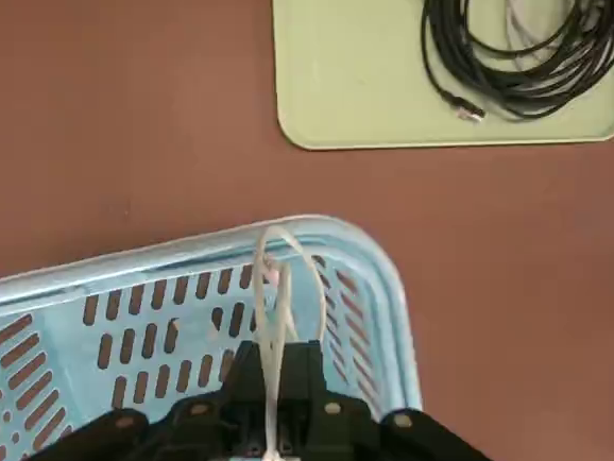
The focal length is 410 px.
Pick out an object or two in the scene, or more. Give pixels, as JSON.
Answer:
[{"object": "white charger cable", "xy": [278, 293]}]

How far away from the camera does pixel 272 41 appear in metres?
0.378

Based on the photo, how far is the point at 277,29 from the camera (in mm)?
376

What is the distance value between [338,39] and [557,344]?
1.395 ft

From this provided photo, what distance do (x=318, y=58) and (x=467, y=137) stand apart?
17.3 cm

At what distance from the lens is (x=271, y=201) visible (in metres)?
0.402

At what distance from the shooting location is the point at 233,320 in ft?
1.372

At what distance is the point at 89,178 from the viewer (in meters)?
0.373

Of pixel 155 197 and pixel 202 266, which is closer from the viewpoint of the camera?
pixel 202 266

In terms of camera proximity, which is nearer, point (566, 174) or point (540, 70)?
point (540, 70)

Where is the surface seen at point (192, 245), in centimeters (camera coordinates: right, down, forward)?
(-6.3, 0.8, 22.5)

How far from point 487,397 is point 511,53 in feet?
1.249

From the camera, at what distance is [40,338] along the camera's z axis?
37.4 cm

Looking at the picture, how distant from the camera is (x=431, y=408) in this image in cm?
47.1

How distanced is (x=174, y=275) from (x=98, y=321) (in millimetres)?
222

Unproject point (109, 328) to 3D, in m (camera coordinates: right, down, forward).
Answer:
(-0.193, 0.096, 0.399)

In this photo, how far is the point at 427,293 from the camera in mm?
445
